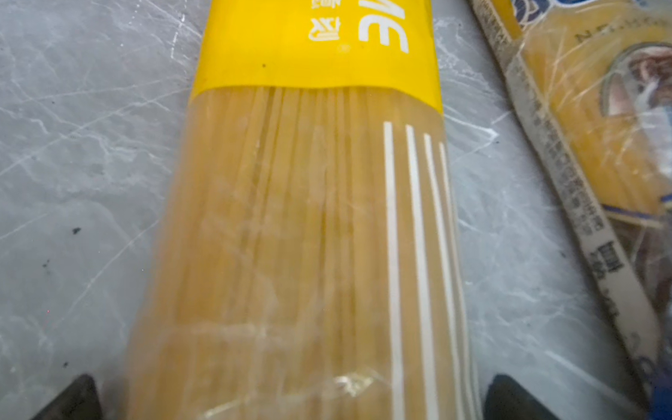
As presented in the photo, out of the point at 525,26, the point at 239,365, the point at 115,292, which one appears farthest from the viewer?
the point at 525,26

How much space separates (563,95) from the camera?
0.127 m

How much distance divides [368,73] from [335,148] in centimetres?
2.4

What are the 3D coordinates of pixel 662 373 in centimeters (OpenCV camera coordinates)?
(7.0, 3.3, 9.9)

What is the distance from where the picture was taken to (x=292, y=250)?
8.4cm

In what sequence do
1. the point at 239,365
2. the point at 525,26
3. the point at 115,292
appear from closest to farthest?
the point at 239,365
the point at 115,292
the point at 525,26

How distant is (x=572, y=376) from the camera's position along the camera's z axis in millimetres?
115

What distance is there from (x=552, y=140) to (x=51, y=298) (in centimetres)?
15.3

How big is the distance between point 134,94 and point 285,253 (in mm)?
95

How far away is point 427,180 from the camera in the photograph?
0.099 m

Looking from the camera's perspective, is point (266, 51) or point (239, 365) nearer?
point (239, 365)

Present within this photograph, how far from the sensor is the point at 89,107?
5.24 inches

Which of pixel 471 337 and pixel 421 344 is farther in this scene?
pixel 471 337

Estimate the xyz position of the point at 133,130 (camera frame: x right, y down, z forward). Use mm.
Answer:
(-70, -26, 131)

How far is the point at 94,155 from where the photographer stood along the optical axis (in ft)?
0.413

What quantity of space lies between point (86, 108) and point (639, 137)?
0.170 m

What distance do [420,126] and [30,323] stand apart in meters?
0.115

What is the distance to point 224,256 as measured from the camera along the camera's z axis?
3.28 inches

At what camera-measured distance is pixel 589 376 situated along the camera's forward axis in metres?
0.115

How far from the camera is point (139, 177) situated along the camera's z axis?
124 millimetres

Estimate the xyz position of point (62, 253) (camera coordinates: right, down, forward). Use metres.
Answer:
(-0.081, 0.012, 0.112)

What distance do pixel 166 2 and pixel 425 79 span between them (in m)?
0.117

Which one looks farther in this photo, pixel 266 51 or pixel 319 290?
pixel 266 51
